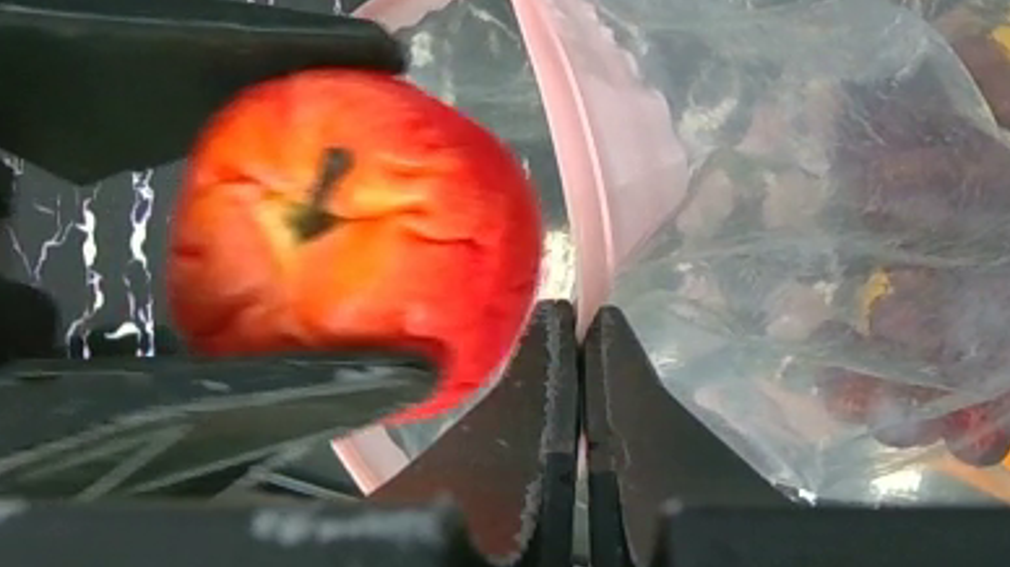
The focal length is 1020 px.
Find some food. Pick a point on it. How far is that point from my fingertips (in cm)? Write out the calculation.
Where the fingertips would meet: pixel (581, 323), depth: about 14.9 cm
Food: pixel (355, 217), depth: about 15.5 cm
Forward = object depth - fingertip depth = 15.5 - 14.9 = 0.6 cm
Right of the fingertips: about -3.4 cm
Down from the fingertips: about -1.5 cm
Total distance = sqrt(forward^2 + right^2 + down^2) = sqrt(0.6^2 + (-3.4)^2 + (-1.5)^2) = 3.8 cm
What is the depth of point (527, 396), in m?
0.106
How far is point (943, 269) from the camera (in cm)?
30.9
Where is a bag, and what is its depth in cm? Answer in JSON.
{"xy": [961, 230], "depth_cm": 31.1}
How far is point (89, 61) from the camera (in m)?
0.161
